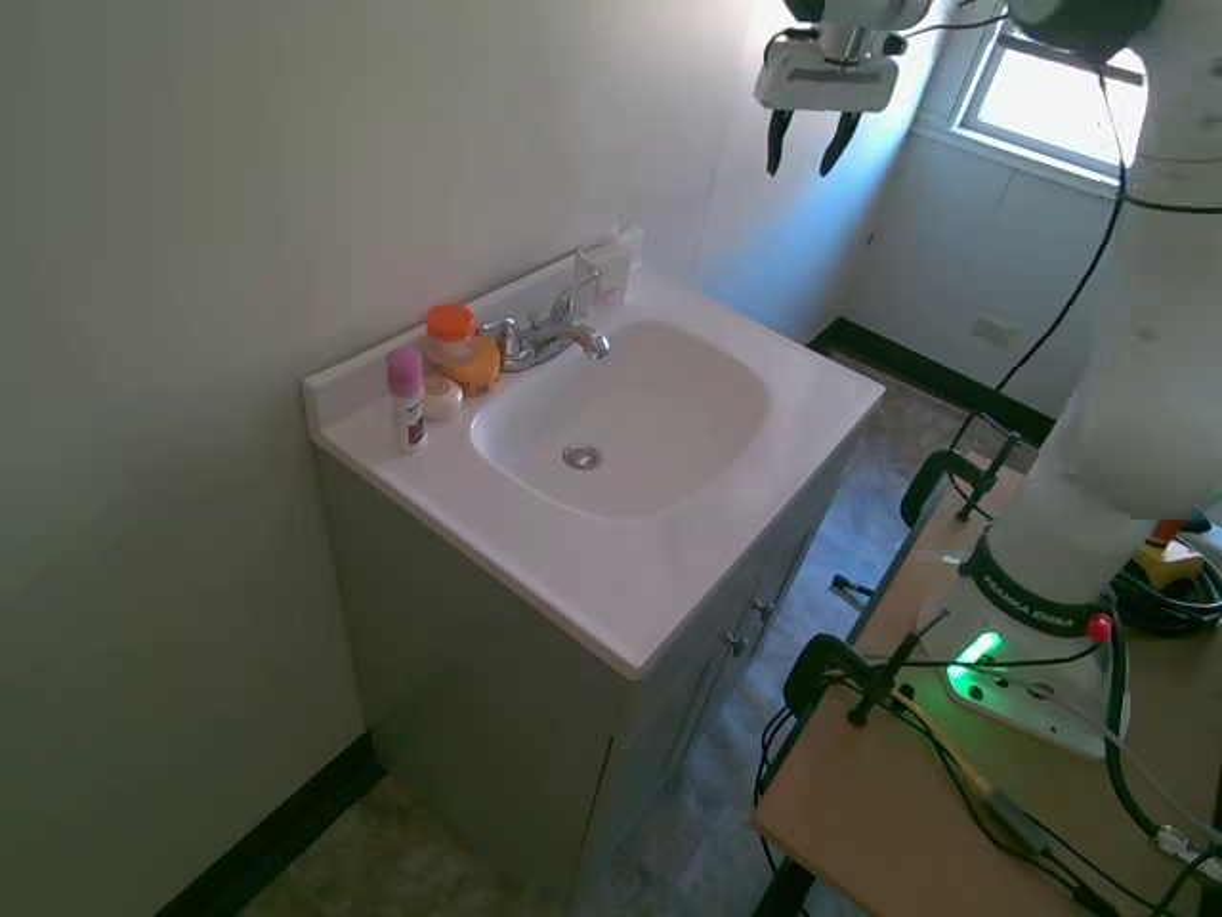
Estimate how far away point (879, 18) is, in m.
0.858
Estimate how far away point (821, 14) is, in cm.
84.1
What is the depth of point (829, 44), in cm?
96.0
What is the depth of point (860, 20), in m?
0.859
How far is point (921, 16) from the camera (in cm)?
86.2
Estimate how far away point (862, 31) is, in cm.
94.6
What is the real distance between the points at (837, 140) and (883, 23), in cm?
21.8
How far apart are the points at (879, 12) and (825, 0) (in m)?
0.074
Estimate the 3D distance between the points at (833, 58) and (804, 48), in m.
0.040
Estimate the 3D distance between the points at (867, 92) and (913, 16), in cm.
17.5
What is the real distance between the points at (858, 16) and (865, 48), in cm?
12.7
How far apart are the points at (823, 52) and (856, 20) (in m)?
0.127
